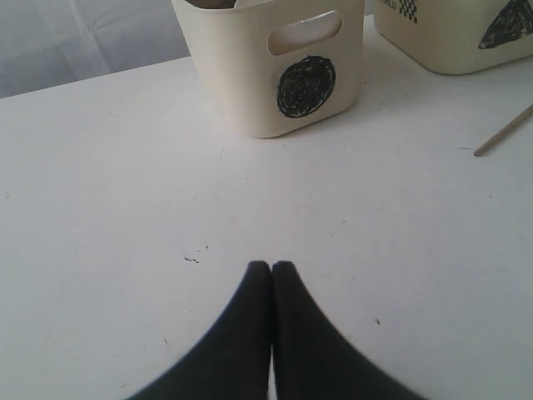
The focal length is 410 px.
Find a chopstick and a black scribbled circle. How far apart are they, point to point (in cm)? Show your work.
Chopstick: at (526, 114), depth ≈ 42.1 cm
Black scribbled circle: at (306, 85), depth ≈ 43.0 cm
Offset across the image ≈ 22.5 cm
Depth offset = 43.0 − 42.1 = 0.9 cm
Straight-line distance = √(offset across the image² + depth offset²) = √(22.5² + 0.9²) = 22.5 cm
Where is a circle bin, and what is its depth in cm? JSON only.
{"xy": [275, 82], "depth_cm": 41.4}
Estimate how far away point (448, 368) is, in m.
0.24
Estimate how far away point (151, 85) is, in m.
0.65
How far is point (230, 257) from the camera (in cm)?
33.7
